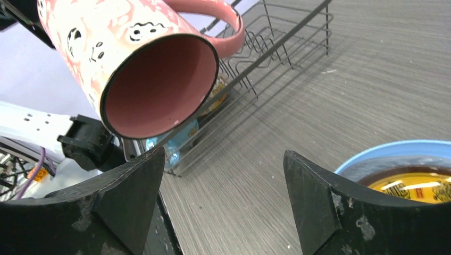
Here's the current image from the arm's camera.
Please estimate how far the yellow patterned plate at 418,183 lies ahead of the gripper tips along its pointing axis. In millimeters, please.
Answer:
21 millimeters
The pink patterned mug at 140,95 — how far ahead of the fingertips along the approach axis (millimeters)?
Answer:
53 millimeters
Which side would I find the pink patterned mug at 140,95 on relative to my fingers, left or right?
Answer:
Left
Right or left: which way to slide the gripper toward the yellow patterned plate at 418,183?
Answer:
Right
